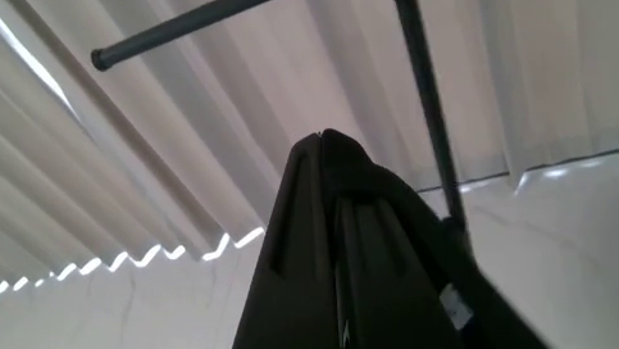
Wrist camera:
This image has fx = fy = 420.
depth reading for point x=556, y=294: 118.0 cm
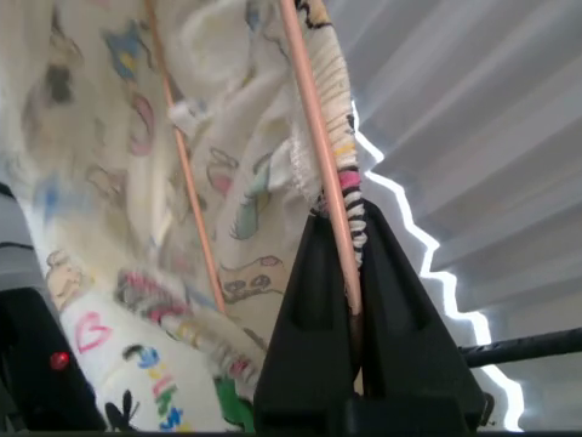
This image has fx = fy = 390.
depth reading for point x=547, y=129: 104.4 cm
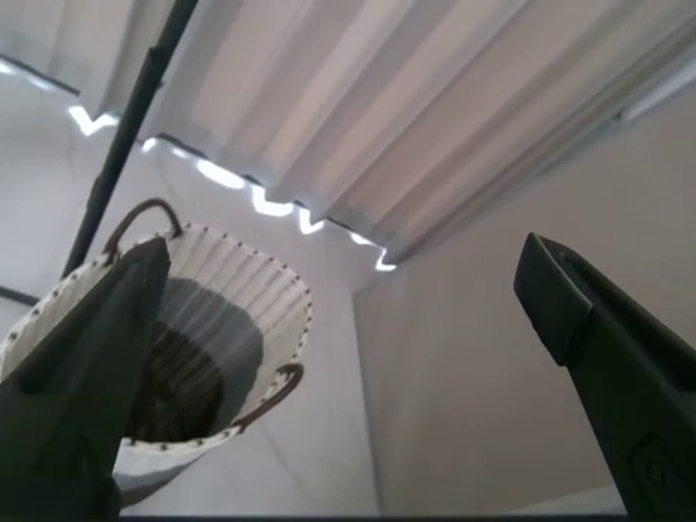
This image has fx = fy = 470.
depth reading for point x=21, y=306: 94.0 cm
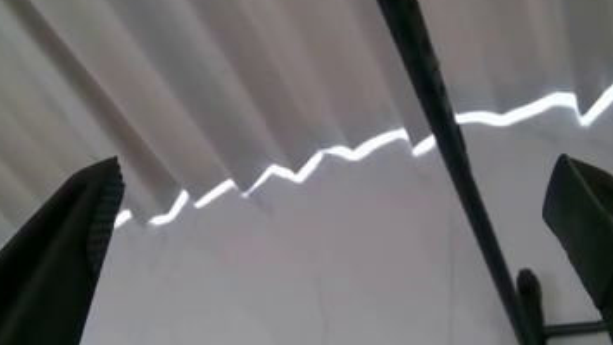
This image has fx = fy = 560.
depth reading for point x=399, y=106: 140.7 cm
